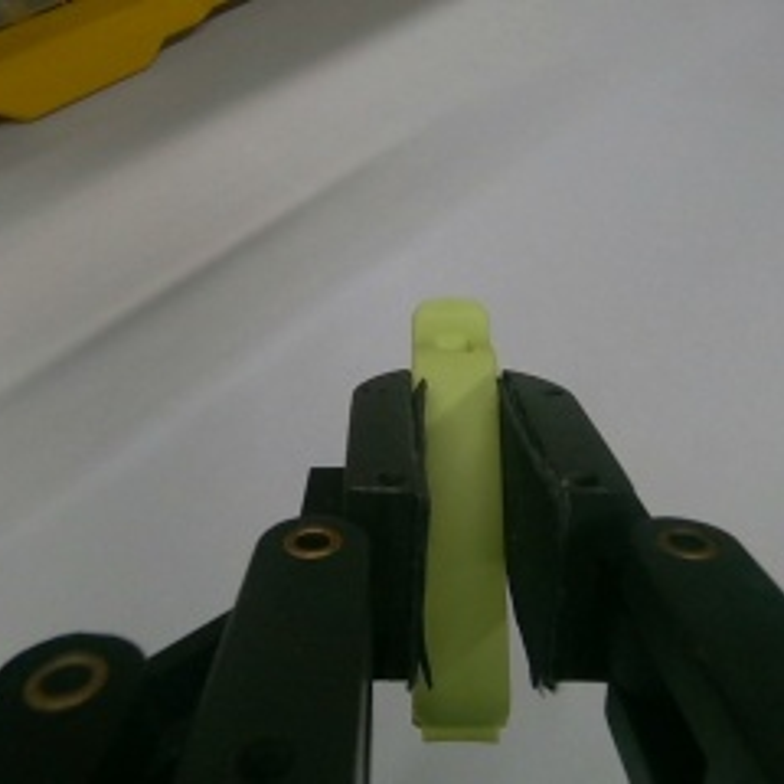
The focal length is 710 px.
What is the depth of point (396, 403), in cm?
9.2
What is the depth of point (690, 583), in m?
0.065
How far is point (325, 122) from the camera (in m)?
0.252
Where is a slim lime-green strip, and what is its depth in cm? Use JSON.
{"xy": [462, 703], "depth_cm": 8.1}
